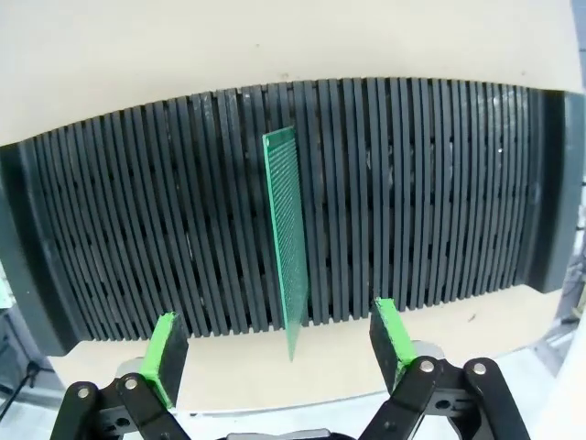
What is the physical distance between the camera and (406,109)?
200 millimetres

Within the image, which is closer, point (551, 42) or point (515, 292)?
point (551, 42)

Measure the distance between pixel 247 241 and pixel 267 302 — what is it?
0.169ft

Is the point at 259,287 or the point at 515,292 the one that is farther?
the point at 515,292

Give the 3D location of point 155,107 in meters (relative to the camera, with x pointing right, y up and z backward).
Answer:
(-0.089, 0.077, -0.189)

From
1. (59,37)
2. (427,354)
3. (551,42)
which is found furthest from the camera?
(551,42)

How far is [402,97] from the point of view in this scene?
19.8 centimetres

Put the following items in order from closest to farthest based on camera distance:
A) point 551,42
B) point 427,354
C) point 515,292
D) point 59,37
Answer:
point 427,354 → point 59,37 → point 551,42 → point 515,292

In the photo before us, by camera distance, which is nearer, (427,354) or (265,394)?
(427,354)

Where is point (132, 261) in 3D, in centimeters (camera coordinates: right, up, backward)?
(-11.9, -2.4, -22.2)

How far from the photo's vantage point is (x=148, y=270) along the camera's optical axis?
0.222m

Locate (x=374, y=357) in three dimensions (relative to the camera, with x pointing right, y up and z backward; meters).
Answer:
(0.075, -0.122, -0.291)

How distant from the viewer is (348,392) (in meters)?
0.305

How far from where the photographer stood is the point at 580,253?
132.2cm

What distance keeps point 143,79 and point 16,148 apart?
4.28 inches

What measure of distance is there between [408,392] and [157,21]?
0.251 m

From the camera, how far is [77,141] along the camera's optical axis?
0.189 meters

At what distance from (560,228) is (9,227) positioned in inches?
17.16

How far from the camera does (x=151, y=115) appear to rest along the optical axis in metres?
0.188

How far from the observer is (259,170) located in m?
0.208

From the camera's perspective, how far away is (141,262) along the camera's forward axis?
0.729 ft

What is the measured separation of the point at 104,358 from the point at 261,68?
0.961ft

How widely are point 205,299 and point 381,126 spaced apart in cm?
17.2
